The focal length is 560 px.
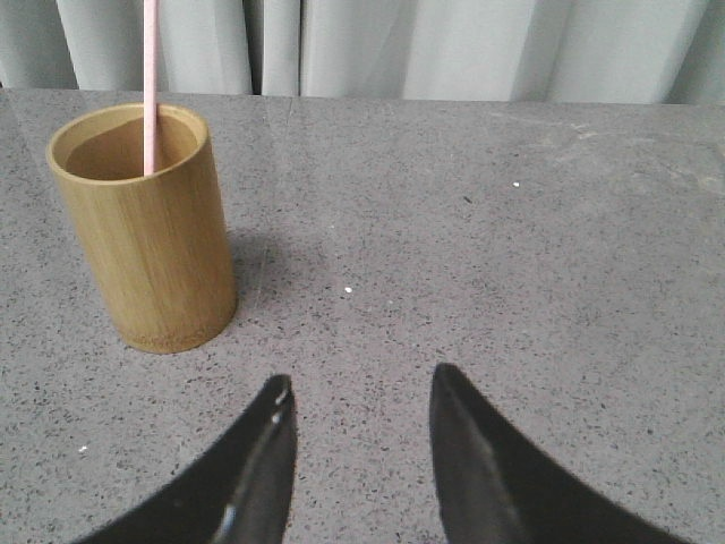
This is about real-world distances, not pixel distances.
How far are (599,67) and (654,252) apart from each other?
0.923 ft

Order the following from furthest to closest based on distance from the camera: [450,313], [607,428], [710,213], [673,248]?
[710,213]
[673,248]
[450,313]
[607,428]

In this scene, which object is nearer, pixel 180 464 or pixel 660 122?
pixel 180 464

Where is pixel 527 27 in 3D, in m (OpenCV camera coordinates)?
(0.173, -0.237, 0.578)

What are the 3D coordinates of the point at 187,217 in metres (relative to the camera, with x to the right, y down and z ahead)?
(-0.089, -0.022, 0.289)

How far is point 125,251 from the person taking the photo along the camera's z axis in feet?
0.939

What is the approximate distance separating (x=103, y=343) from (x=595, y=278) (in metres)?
0.343

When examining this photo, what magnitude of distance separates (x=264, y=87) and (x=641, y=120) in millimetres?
409

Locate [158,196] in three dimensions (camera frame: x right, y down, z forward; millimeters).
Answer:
(-98, -30, 272)

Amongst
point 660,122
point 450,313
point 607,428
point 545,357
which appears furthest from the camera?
point 660,122

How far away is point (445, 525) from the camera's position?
0.102 metres

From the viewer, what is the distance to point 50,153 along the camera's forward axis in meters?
0.278

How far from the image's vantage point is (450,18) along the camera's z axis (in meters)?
0.596

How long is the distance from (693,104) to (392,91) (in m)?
0.340

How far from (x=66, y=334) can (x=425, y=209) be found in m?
0.283

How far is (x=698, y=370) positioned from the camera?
35.4 centimetres

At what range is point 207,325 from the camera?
1.140 ft

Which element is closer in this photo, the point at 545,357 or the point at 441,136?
the point at 545,357

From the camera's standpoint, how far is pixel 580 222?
0.466 m

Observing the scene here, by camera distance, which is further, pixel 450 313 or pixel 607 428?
pixel 450 313

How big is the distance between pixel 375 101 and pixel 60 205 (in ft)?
1.088

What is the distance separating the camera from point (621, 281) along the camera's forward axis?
0.414m

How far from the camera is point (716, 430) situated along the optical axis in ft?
1.057
